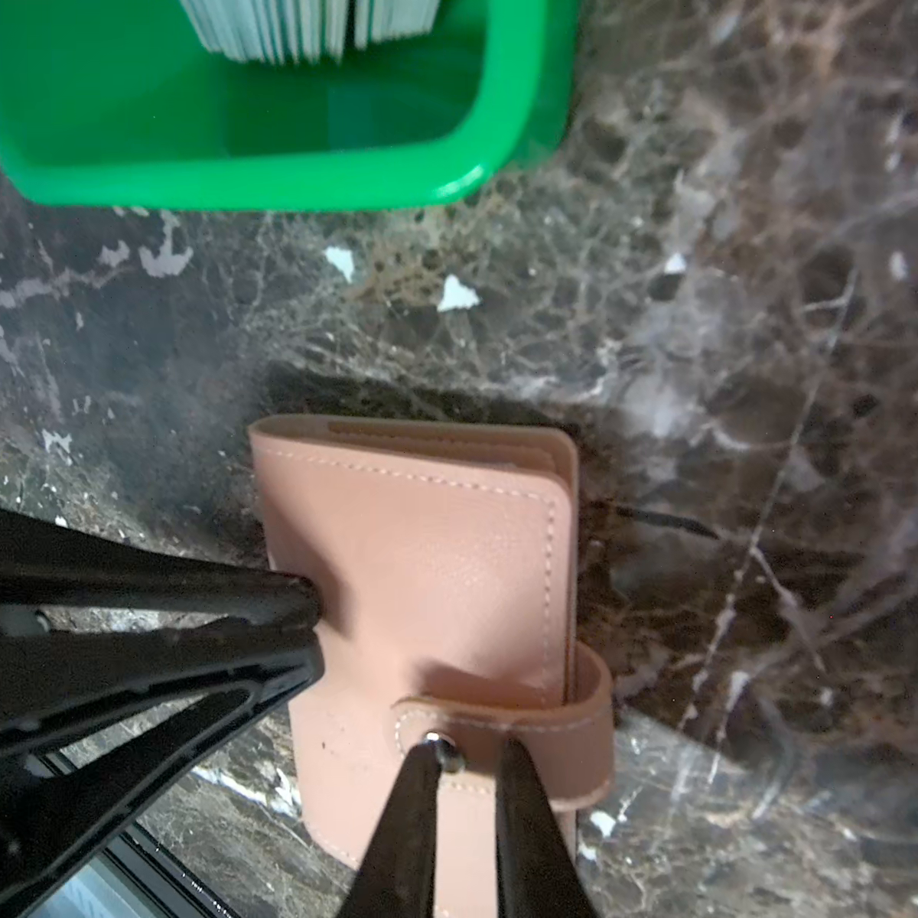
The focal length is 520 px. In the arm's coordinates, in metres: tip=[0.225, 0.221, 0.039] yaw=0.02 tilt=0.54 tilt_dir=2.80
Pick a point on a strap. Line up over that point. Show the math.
Strap: at (567, 734)
Where the gripper would land: (464, 759)
Offset right in the image ≈ 0.018 m
Offset up in the image ≈ 0.009 m
Image right, in the arm's axes = (cos(yaw), sin(yaw)) = (cos(0.02), sin(0.02)) = (1.000, 0.020)
Image up, in the arm's axes = (-sin(yaw), cos(yaw)) = (-0.020, 1.000)
Move = offset right × image right + offset up × image up = 0.018 × (1.000, 0.020) + 0.009 × (-0.020, 1.000) = (0.018, 0.009) m
New position = tip + move = (0.225, 0.221) + (0.018, 0.009) = (0.243, 0.230) m
Length of the move = √(0.018² + 0.009²) = 0.02012 m
Lined up before the move (within 0.02 m)? 0.02012 ≥ 0.02, so no
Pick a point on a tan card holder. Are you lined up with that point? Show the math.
Tan card holder: at (424, 518)
Where the gripper would land: (464, 759)
Offset right in the image ≈ -0.011 m
Offset up in the image ≈ 0.041 m
Image right, in the arm's axes = (cos(yaw), sin(yaw)) = (cos(0.02), sin(0.02)) = (1.000, 0.020)
Image up, in the arm's axes = (-sin(yaw), cos(yaw)) = (-0.020, 1.000)
Move = offset right × image right + offset up × image up = -0.011 × (1.000, 0.020) + 0.041 × (-0.020, 1.000) = (-0.012, 0.041) m
New position = tip + move = (0.225, 0.221) + (-0.012, 0.041) = (0.213, 0.262) m
Length of the move = √((-0.012)² + 0.041²) = 0.043 m
Lined up (within 0.02 m)? 0.043 ≥ 0.02, so no
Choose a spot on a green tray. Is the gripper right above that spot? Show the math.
Green tray: at (123, 116)
Where the gripper would land: (464, 759)
Offset right in the image ≈ -0.069 m
Offset up in the image ≈ 0.108 m
Image right, in the arm's axes = (cos(yaw), sin(yaw)) = (cos(0.02), sin(0.02)) = (1.000, 0.020)
Image up, in the arm's axes = (-sin(yaw), cos(yaw)) = (-0.020, 1.000)
Move = offset right × image right + offset up × image up = -0.069 × (1.000, 0.020) + 0.108 × (-0.020, 1.000) = (-0.071, 0.107) m
New position = tip + move = (0.225, 0.221) + (-0.071, 0.107) = (0.154, 0.328) m
Length of the move = √((-0.071)² + 0.107²) = 0.128 m
Lined up (within 0.02 m)? 0.128 ≥ 0.02, so no
